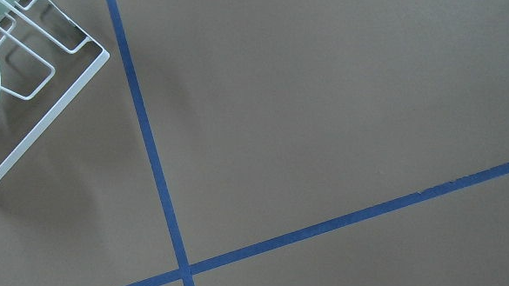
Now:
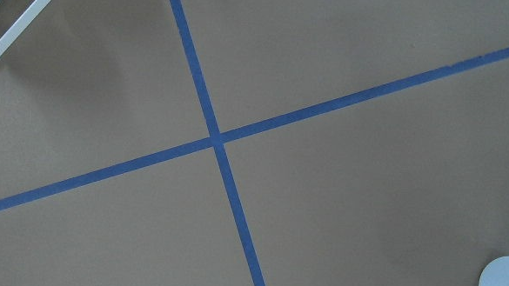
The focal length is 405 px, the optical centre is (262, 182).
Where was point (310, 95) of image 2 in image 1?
[277, 225]
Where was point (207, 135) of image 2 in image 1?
[176, 267]
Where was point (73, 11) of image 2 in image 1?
[55, 150]
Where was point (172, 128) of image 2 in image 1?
[143, 260]
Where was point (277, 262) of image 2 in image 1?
out of view
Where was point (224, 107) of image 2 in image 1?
[193, 238]
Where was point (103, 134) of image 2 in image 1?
[78, 267]
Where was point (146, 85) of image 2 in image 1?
[119, 218]
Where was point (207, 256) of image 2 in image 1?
out of view
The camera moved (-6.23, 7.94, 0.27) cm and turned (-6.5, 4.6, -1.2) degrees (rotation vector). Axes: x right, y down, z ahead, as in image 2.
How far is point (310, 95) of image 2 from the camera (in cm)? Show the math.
Match in image 1: (277, 225)
Lens distortion: small
With the camera's turn undone = (277, 225) rotated by (6.5, -4.6, 1.2) degrees = (244, 179)
Parallax in y = 179 − 95 = 84 px
Pixels from centre = 179 − 182 = -3 px
Depth = (focal length × move down − pixels from centre × move ahead) / parallax = (405 × 7.94 − (-3) × 0.27) / 84 = (3215.7 − (-0.81)) / 84 = 3216.51 / 84 = 38.3 cm
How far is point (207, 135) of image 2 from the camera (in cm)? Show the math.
Match in image 1: (176, 267)
Lens distortion: small
With the camera's turn undone = (176, 267) rotated by (6.5, -4.6, 1.2) degrees = (142, 219)
Parallax in y = 219 − 135 = 84 px
Pixels from centre = 219 − 182 = 37 px
Depth = (focal length × move down − pixels from centre × move ahead) / parallax = (405 × 7.94 − 37 × 0.27) / 84 = (3215.7 − 9.99) / 84 = 3205.71 / 84 = 38.2 cm
